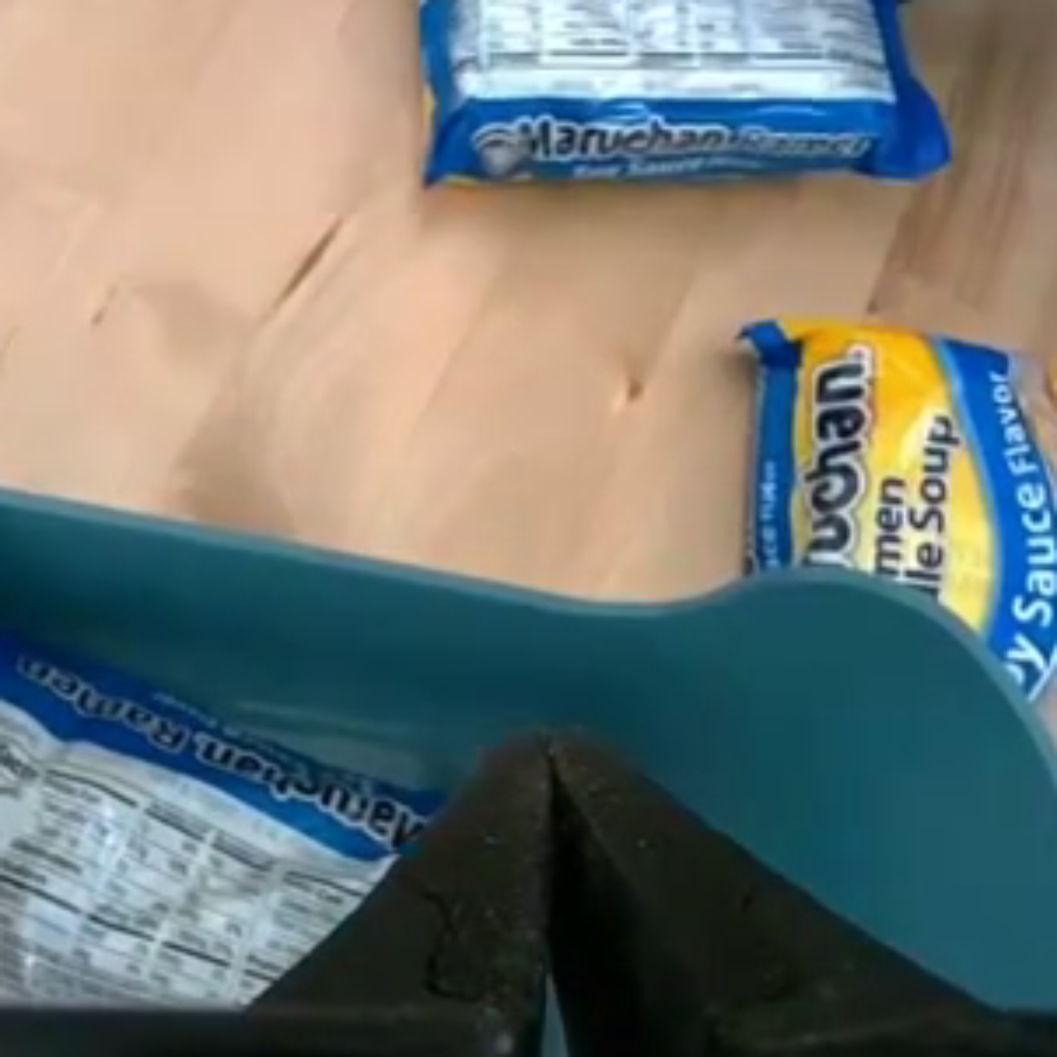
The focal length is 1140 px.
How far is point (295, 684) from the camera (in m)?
0.238
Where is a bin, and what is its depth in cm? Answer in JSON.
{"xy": [813, 705], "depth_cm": 19.4}
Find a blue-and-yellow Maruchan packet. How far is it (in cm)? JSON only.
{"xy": [953, 477], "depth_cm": 26.5}
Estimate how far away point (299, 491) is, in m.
0.273
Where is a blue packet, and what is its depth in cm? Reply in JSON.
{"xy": [642, 57], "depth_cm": 28.5}
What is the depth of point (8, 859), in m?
0.209
